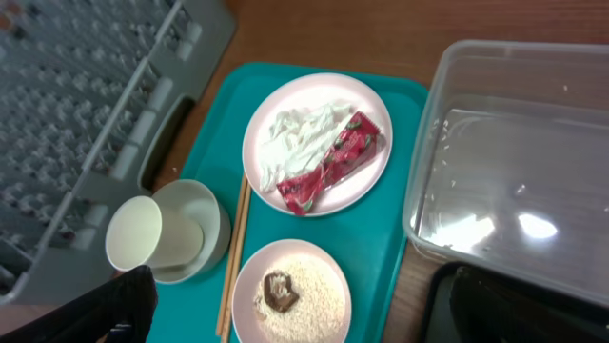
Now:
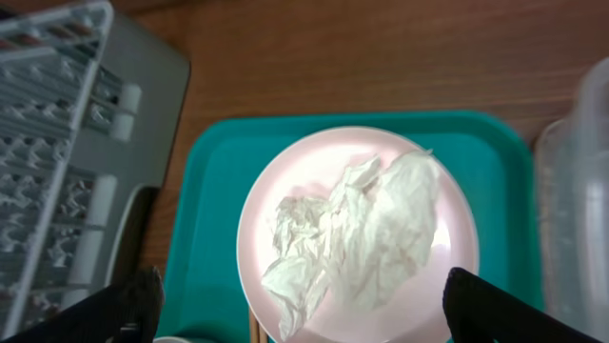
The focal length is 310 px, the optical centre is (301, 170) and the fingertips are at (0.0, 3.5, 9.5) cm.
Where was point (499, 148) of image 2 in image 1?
[420, 106]
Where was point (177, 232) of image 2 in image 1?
[202, 132]
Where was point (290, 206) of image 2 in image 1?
[285, 116]
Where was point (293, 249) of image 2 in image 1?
[281, 135]
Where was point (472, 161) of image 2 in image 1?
[405, 112]
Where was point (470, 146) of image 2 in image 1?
[405, 102]
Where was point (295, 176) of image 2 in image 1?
[293, 99]
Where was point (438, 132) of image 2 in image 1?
[390, 92]
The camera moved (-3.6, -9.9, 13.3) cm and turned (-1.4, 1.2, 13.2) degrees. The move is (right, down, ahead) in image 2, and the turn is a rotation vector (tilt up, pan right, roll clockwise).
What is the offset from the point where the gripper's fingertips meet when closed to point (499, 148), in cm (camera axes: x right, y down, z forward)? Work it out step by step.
Match in image 1: (420, 106)
Lens distortion: small
Corrected for the turn = (420, 106) rotated by (1.4, -1.2, -13.2) degrees = (395, 74)
Disparity in x = 395 - 499 = -104 px
Pixels from centre = 395 - 301 = 94 px
Depth = (focal length * move right - pixels from centre * move ahead) / disparity = (310 * (-3.6) - 94 * 13.3) / (-104) = (-1116 - 1250.2) / (-104) = -2366.2 / (-104) = 22.8 cm
Right of the camera = (x - centre x) * depth / focal length = (499 - 301) * 22.8 / 310 = 14.6 cm
Down from the camera = (y - centre y) * depth / focal length = (148 - 170) * 22.8 / 310 = -1.6 cm
Offset = (right, down, depth) - fingertips = (14.6, -1.6, 22.8) - (0.0, 3.5, 9.5) = (14.6, -5.1, 13.3) cm
Would the fingertips close on that exact spot? no
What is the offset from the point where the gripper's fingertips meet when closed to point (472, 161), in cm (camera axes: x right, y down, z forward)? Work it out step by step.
Match in image 1: (405, 112)
Lens distortion: small
Corrected for the turn = (405, 112) rotated by (1.4, -1.2, -13.2) degrees = (382, 83)
Disparity in x = 382 - 472 = -90 px
Pixels from centre = 382 - 301 = 81 px
Depth = (focal length * move right - pixels from centre * move ahead) / disparity = (310 * (-3.6) - 81 * 13.3) / (-90) = (-1116 - 1077.3) / (-90) = -2193.3 / (-90) = 24.4 cm
Right of the camera = (x - centre x) * depth / focal length = (472 - 301) * 24.4 / 310 = 13.5 cm
Down from the camera = (y - centre y) * depth / focal length = (161 - 170) * 24.4 / 310 = -0.7 cm
Offset = (right, down, depth) - fingertips = (13.5, -0.7, 24.4) - (0.0, 3.5, 9.5) = (13.5, -4.2, 14.9) cm
Would the fingertips close on that exact spot? no
